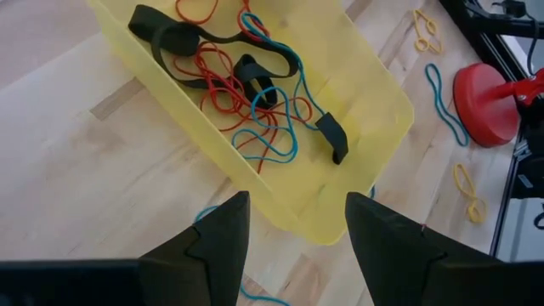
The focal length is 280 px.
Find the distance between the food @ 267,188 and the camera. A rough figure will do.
No food in view, so I can't say.
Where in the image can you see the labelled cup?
I don't see the labelled cup anywhere in the frame.
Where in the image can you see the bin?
361,98
